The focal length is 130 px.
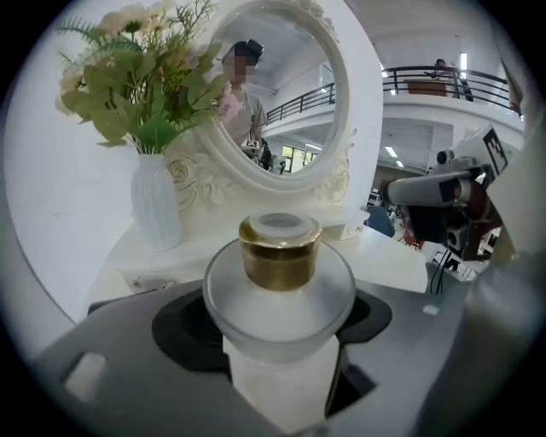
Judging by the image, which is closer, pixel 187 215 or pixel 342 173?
pixel 187 215

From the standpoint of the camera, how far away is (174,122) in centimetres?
12.5

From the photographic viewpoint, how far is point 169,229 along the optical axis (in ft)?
0.48

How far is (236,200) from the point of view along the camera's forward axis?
291 millimetres

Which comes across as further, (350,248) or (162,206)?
(350,248)

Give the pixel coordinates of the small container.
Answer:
[279, 282]

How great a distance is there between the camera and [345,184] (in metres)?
0.48

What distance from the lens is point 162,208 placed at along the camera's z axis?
133mm

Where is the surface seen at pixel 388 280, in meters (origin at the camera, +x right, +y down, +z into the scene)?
(0.294, 0.162, 0.247)

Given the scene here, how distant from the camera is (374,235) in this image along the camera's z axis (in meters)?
0.49

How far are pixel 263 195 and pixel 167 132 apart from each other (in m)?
0.24

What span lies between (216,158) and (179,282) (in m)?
0.23

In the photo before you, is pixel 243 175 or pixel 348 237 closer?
pixel 243 175

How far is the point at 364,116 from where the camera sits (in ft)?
1.43

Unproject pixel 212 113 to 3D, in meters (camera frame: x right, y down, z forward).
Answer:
(-0.098, -0.163, 0.159)

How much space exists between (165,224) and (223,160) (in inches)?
6.20

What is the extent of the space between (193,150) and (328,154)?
1.294ft

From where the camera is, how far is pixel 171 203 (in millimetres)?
145
